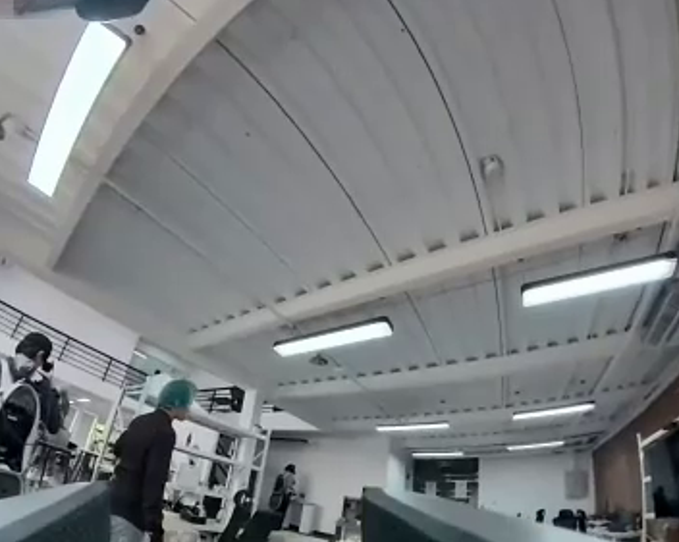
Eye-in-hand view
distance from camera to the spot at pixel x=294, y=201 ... 6.7 feet.
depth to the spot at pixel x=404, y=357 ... 11.8 feet.
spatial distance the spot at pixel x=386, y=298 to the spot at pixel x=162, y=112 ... 7.4 feet.
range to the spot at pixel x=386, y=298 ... 9.1 feet.
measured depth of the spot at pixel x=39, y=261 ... 6.5 feet.
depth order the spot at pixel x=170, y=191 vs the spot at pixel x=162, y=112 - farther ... The spot at pixel x=170, y=191.
